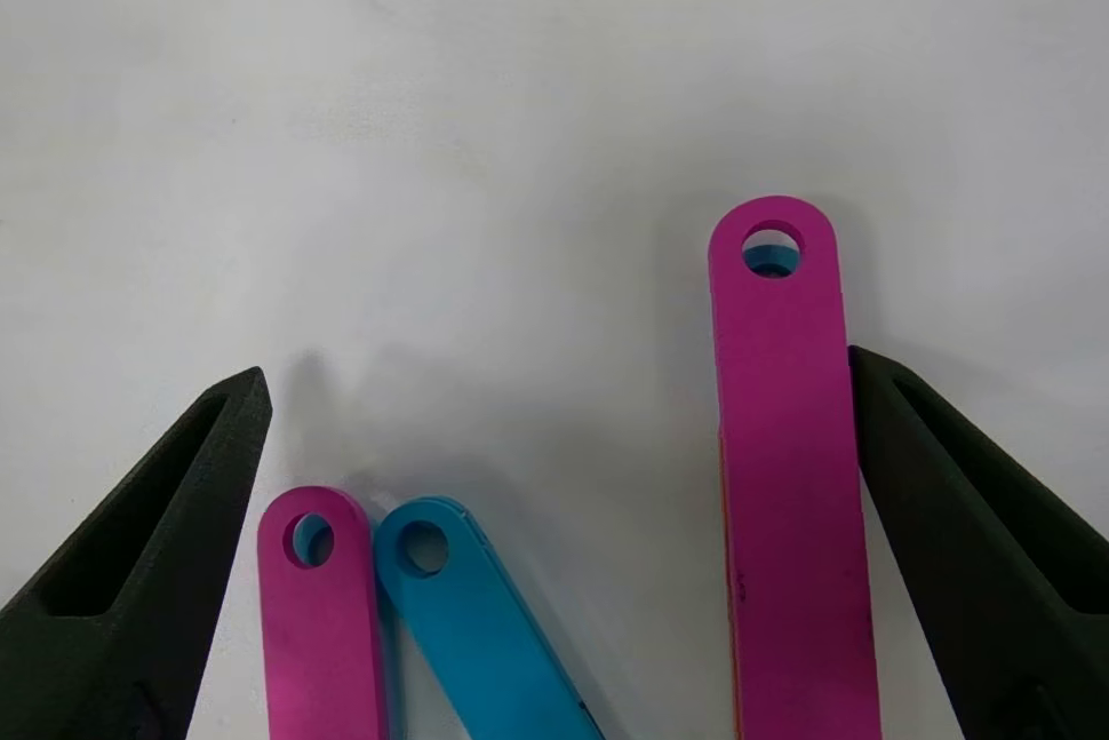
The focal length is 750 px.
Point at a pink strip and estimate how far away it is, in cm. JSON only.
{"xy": [321, 663], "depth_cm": 11.7}
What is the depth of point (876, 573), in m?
0.113
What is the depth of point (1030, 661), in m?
0.077
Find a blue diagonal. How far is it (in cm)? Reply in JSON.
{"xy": [487, 663], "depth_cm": 11.5}
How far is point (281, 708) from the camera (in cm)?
11.7
